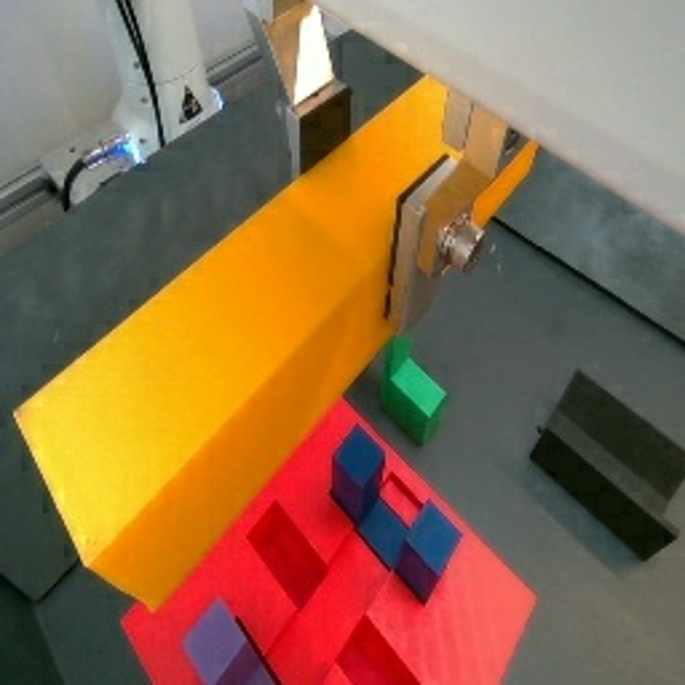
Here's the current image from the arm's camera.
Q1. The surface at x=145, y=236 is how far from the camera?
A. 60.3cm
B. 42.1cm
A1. B. 42.1cm

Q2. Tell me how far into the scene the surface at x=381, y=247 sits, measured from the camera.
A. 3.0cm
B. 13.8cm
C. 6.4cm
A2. B. 13.8cm

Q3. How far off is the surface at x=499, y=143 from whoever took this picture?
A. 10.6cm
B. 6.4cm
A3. A. 10.6cm

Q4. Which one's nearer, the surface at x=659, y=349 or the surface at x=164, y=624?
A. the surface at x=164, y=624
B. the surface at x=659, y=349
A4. A. the surface at x=164, y=624

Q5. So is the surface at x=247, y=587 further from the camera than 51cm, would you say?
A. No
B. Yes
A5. A. No

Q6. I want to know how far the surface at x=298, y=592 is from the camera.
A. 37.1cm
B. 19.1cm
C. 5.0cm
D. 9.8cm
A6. A. 37.1cm

